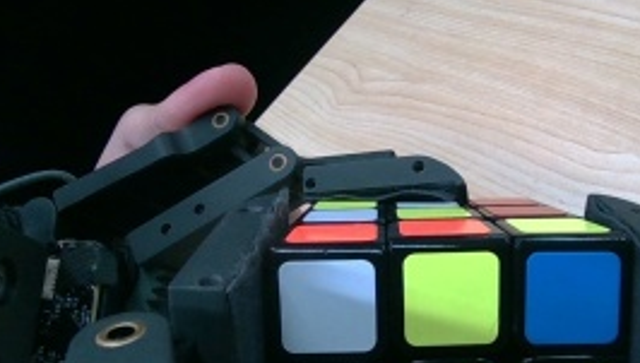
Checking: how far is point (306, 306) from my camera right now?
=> about 7.8 cm
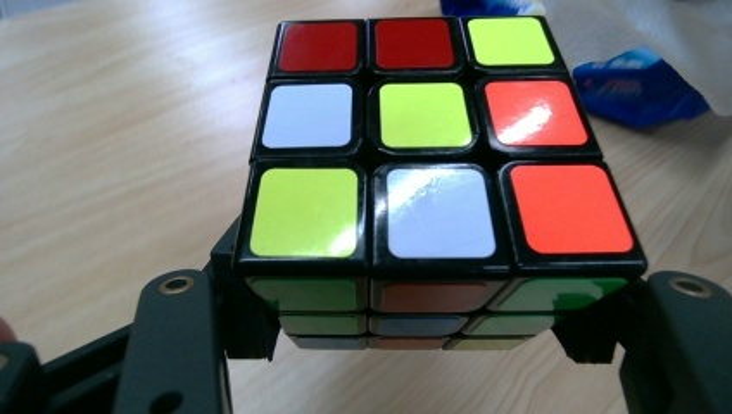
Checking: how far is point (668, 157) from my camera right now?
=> about 22.4 cm
